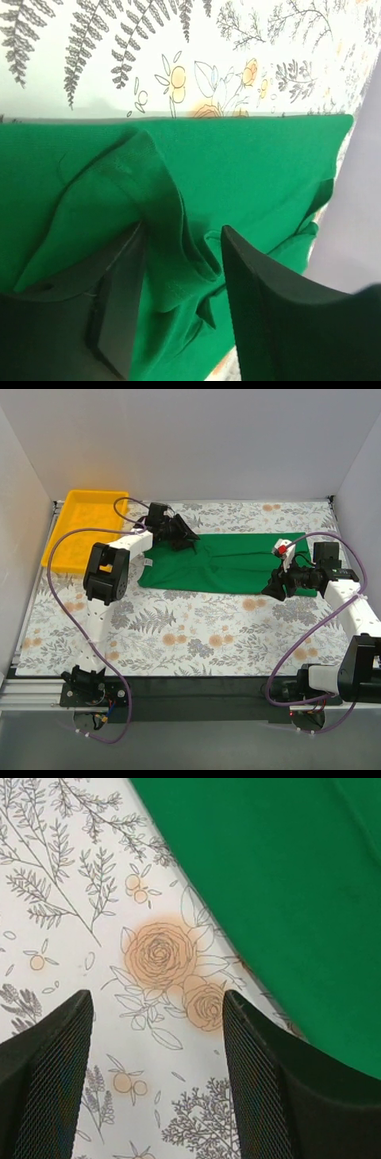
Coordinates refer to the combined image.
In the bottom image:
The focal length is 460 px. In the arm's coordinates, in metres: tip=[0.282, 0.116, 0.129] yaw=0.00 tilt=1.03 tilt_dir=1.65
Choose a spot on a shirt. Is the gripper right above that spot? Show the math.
Shirt: at (345, 833)
Where the gripper would land: (185, 1006)
Offset right in the picture: about 0.093 m
Offset up in the picture: about 0.096 m
Picture right, in the arm's axes = (cos(yaw), sin(yaw)) = (cos(0.00), sin(0.00)) = (1.000, 0.000)
Picture up, in the arm's axes = (-sin(yaw), cos(yaw)) = (0.000, 1.000)
Move = offset right * picture right + offset up * picture up = 0.093 * (1.000, 0.000) + 0.096 * (0.000, 1.000) = (0.093, 0.096) m
New position = tip + move = (0.282, 0.116) + (0.093, 0.096) = (0.375, 0.212) m
Distance to move = sqrt(0.093^2 + 0.096^2) = 0.134 m
Lined up (within 0.02 m)? 0.134 >= 0.02, so no
